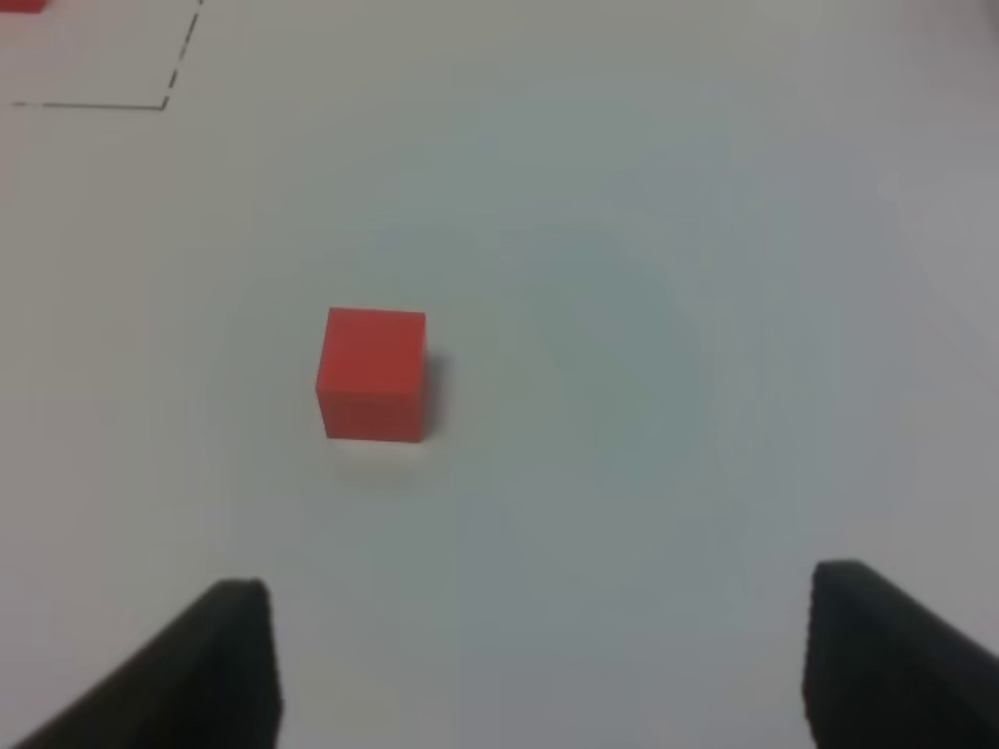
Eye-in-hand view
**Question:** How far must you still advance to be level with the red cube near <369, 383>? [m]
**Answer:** It's 0.246 m.

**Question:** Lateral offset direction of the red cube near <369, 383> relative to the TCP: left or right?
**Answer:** Easy: left.

